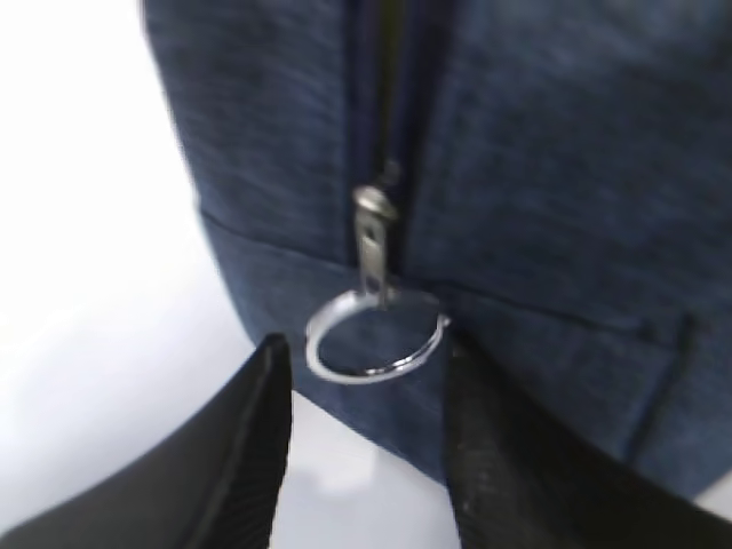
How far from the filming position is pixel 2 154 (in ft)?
1.09

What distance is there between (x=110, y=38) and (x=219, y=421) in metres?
0.43

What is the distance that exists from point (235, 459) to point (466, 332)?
5.4 cm

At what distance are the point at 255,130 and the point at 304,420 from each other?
11.5 centimetres

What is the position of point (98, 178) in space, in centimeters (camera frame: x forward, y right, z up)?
(29.9, -14.3, 3.9)

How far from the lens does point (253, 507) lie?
0.09 metres

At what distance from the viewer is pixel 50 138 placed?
336 millimetres

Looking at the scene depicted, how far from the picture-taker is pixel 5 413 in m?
0.20

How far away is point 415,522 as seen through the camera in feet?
0.51

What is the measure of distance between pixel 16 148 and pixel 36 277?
12.5 centimetres

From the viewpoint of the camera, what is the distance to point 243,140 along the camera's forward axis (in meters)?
0.10

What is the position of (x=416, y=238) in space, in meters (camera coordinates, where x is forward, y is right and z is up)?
(0.097, 0.008, 0.003)

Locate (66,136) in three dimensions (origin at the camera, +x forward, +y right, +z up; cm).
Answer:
(33.6, -17.9, 6.9)

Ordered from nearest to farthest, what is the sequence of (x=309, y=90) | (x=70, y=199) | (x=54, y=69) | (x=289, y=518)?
(x=309, y=90) < (x=289, y=518) < (x=70, y=199) < (x=54, y=69)

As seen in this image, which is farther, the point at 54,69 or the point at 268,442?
the point at 54,69

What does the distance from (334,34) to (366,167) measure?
0.074 ft

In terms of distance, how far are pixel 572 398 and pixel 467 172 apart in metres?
0.06

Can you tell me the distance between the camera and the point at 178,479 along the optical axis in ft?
0.23

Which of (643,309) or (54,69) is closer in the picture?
(643,309)

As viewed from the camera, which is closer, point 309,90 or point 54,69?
point 309,90

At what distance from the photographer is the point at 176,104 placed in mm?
100

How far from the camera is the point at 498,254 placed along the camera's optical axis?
0.301 feet

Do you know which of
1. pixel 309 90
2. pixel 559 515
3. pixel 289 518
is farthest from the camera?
pixel 289 518
